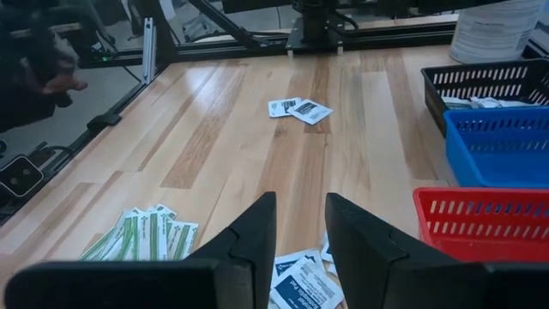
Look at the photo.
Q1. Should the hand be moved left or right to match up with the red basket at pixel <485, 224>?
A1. right

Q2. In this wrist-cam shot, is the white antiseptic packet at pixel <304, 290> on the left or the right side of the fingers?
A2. right

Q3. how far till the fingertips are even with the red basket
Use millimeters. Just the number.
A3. 103

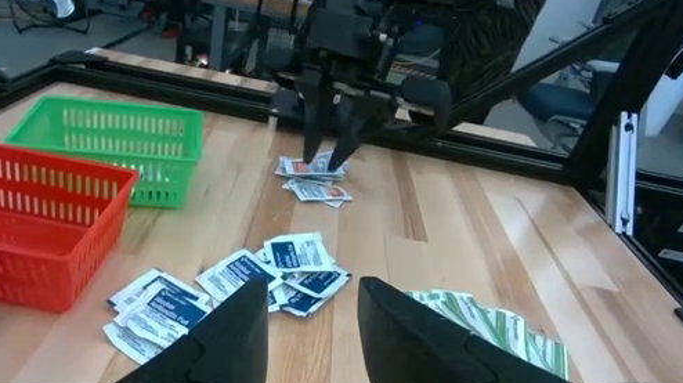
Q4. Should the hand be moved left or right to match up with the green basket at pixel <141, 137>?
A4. left

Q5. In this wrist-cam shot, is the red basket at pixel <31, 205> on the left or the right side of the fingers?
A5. left

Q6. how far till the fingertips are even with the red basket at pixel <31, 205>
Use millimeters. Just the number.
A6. 242

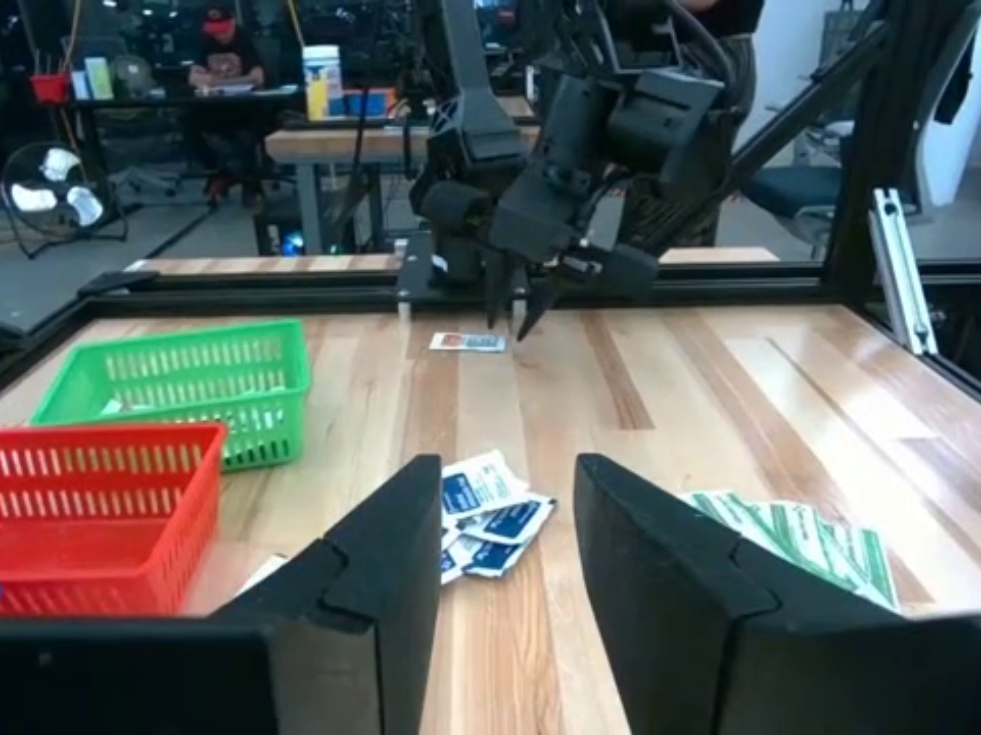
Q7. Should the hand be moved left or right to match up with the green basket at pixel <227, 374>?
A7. left

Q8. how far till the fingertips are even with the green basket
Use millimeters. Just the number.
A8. 354

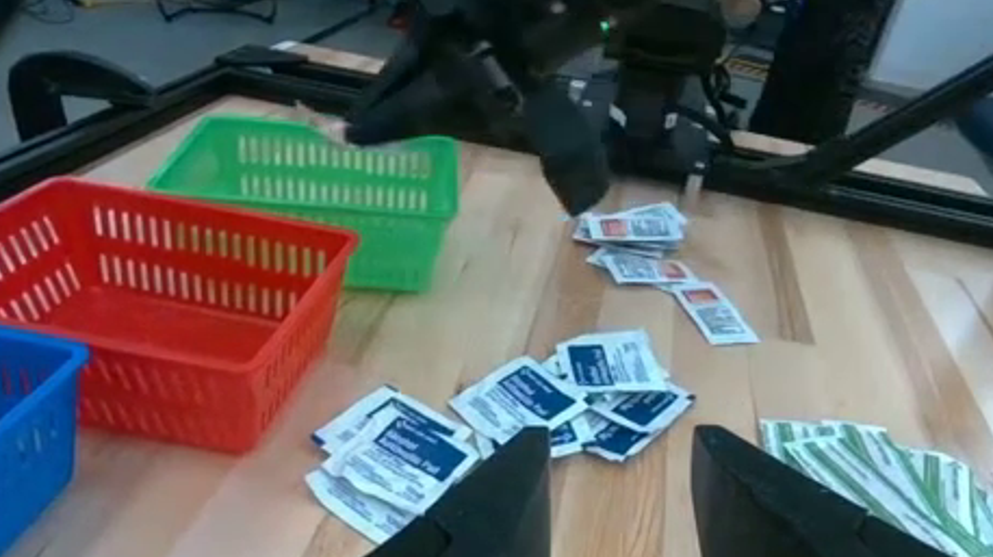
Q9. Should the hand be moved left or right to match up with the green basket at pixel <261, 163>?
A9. left

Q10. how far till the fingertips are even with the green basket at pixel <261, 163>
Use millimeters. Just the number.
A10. 356

